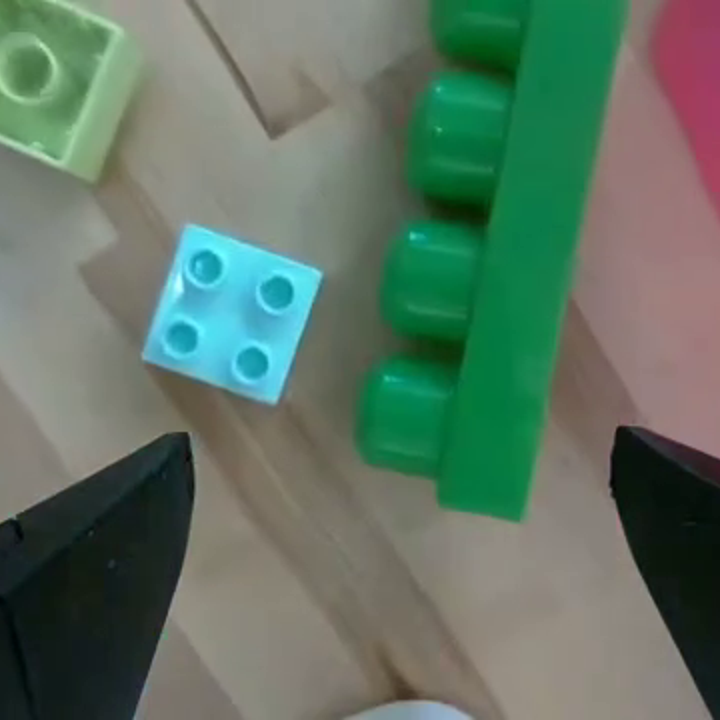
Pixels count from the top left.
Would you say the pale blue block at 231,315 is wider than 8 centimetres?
No
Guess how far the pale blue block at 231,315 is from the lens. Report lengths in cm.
About 14.3 centimetres.
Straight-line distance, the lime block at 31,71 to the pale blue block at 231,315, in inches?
Best guess: 2.6 inches.
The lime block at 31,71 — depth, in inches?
Depth: 5.3 inches.
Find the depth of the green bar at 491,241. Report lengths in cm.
The green bar at 491,241 sits about 13.4 centimetres away.
